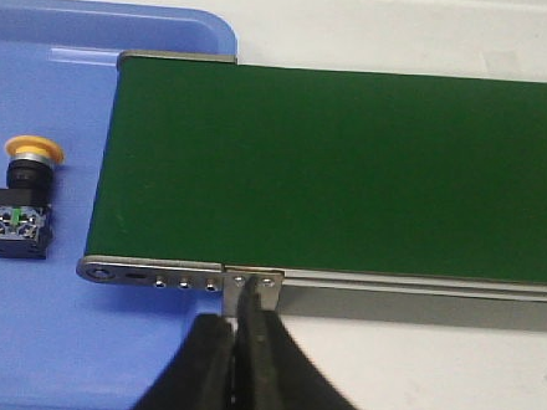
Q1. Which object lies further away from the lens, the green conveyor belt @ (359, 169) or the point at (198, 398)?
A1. the green conveyor belt @ (359, 169)

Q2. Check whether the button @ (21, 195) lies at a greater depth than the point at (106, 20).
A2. no

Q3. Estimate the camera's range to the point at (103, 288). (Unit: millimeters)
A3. 387 mm, roughly.

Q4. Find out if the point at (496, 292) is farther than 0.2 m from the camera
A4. yes

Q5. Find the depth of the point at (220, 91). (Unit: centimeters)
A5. It's about 39.9 cm away.

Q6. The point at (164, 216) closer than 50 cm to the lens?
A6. yes

